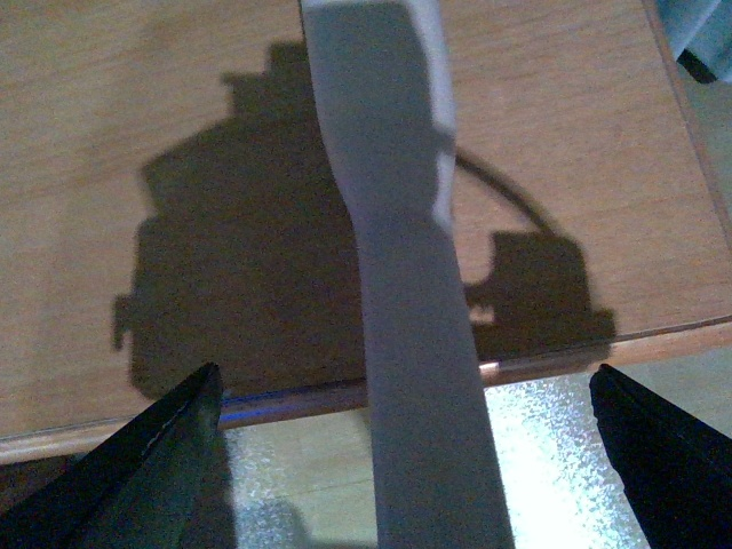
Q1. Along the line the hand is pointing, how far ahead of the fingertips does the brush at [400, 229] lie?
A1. Roughly 1.1 inches

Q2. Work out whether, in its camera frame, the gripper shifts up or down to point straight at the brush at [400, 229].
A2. Up

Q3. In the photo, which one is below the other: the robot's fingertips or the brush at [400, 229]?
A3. The robot's fingertips

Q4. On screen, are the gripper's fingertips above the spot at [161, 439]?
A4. Yes

